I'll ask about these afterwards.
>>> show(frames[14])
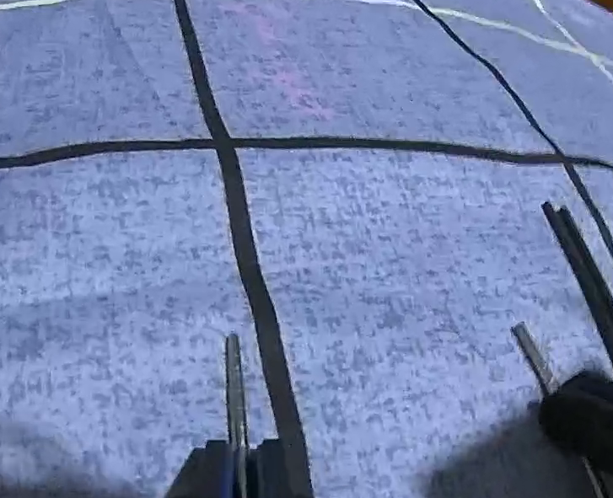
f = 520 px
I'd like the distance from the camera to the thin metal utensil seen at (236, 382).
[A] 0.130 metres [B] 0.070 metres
A
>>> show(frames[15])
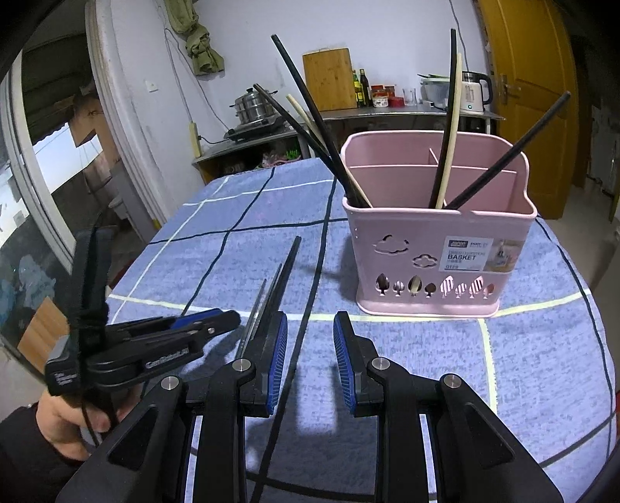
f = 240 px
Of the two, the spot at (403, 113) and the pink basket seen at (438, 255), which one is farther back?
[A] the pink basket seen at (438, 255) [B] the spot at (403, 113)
B
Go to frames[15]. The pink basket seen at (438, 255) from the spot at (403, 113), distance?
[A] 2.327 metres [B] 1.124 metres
B
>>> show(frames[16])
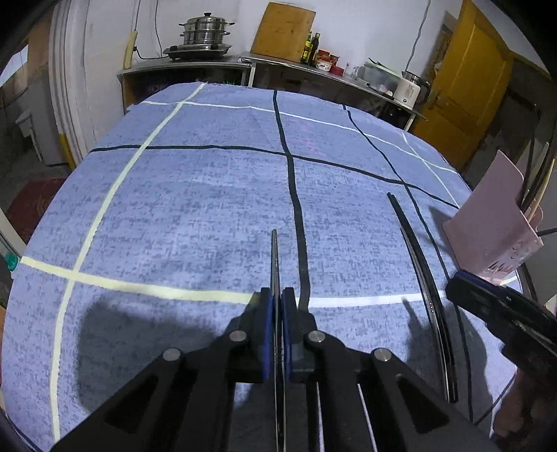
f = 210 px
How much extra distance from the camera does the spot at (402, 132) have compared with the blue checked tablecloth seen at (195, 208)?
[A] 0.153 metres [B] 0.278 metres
B
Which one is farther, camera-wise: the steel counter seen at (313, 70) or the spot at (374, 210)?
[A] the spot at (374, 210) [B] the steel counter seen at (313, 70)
B
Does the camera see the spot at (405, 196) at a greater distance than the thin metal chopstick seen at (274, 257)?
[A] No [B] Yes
B
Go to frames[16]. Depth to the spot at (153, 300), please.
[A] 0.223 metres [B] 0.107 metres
B
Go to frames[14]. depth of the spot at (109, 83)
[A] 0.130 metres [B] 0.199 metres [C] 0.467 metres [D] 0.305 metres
B
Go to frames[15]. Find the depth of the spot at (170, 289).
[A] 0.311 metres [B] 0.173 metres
A
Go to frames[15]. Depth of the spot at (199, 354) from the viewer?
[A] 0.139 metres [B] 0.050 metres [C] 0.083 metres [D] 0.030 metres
A
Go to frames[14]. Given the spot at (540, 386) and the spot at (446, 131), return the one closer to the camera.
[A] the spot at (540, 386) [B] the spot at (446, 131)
A
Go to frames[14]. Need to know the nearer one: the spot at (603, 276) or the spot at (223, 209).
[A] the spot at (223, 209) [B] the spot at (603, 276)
A
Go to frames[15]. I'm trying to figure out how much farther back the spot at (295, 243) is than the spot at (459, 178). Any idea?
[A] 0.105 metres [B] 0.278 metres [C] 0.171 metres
C
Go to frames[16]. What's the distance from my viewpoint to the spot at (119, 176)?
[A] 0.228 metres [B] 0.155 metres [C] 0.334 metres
B
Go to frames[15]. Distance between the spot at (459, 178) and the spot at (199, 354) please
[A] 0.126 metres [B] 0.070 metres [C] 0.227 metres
C
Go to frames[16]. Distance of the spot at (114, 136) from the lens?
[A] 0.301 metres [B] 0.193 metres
B
